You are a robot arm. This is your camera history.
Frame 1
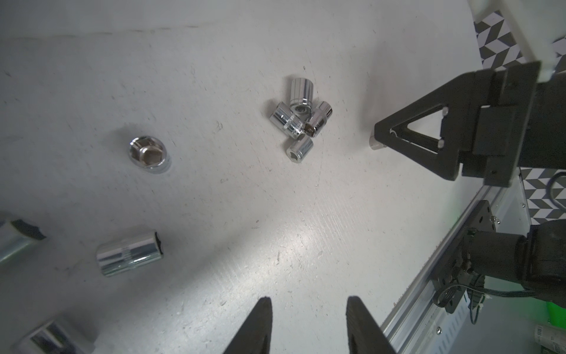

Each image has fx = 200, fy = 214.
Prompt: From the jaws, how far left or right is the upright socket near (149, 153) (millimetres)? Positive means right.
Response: -75

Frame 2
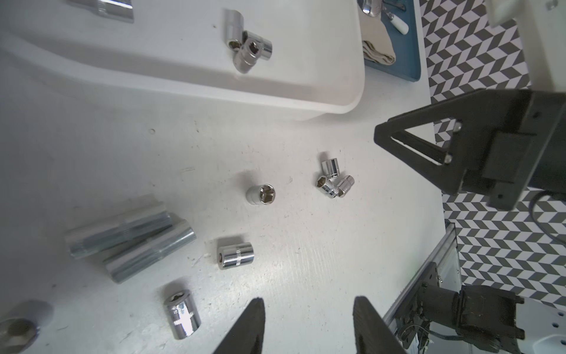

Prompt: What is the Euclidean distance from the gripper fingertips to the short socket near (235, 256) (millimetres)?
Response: 81

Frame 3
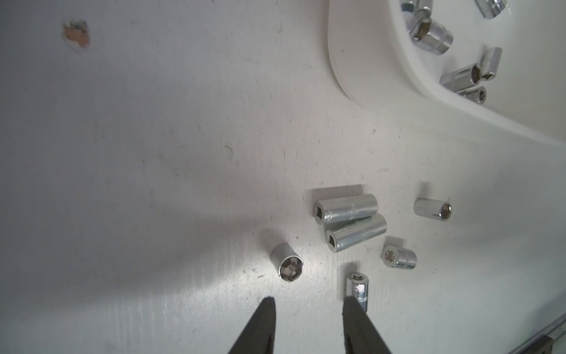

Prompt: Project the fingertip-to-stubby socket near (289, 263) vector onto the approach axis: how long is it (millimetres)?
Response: 34

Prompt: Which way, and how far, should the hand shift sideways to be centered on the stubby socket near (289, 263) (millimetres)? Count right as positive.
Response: -4

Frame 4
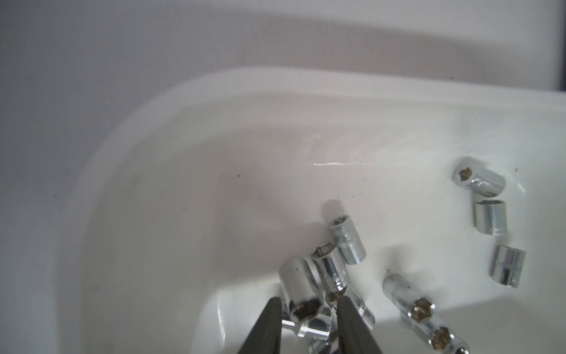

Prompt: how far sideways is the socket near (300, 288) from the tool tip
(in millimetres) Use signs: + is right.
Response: 2

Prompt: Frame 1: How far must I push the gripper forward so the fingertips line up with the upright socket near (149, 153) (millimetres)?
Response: 36

